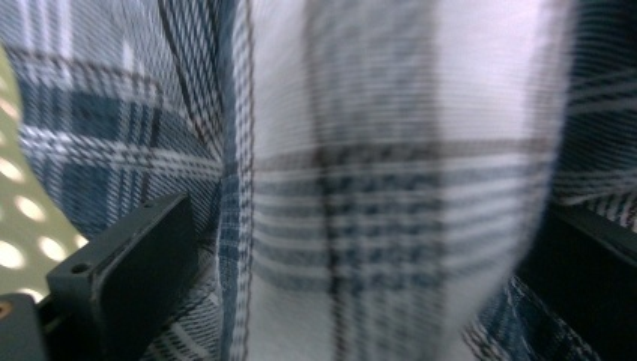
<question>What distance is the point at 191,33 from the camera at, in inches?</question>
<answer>2.8 in</answer>
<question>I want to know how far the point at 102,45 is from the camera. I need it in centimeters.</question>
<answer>7.3 cm</answer>
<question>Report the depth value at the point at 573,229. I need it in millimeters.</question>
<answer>68 mm</answer>
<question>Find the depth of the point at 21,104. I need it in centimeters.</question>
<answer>7.4 cm</answer>
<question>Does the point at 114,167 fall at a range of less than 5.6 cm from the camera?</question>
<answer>Nope</answer>
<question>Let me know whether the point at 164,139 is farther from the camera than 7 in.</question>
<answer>Nope</answer>
